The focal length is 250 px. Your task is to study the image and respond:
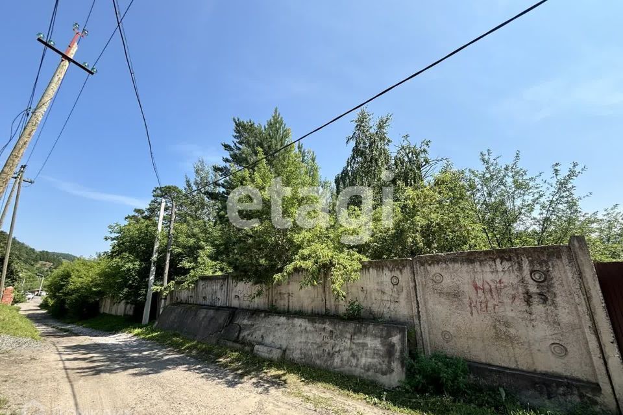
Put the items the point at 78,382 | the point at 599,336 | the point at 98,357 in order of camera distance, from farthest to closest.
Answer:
the point at 98,357
the point at 78,382
the point at 599,336

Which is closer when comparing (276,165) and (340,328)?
(340,328)

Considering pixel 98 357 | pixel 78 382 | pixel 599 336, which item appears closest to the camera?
pixel 599 336

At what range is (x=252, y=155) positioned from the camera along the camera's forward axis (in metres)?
15.8

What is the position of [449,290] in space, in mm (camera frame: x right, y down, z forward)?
(2609, 1577, 4809)

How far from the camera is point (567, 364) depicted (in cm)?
369

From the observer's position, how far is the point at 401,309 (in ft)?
17.6

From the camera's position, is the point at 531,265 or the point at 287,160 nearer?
the point at 531,265

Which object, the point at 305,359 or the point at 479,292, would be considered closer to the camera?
the point at 479,292

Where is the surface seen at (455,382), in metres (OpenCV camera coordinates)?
(2.30, 2.80, 4.06)

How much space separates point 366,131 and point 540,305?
44.0ft

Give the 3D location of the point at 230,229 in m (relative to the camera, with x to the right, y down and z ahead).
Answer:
(-2.58, 0.69, 8.12)

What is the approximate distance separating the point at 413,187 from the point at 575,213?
221 inches

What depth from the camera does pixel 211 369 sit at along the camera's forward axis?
601 centimetres

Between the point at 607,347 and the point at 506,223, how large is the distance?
23.2 feet

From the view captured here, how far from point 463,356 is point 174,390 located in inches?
209

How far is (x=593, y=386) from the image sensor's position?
343 cm

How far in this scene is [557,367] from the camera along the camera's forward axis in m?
3.75

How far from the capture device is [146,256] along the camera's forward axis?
13.2m

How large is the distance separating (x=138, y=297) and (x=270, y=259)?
997 centimetres

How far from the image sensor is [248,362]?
631 cm

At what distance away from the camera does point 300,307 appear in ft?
23.5

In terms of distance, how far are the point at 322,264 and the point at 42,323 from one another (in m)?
23.6
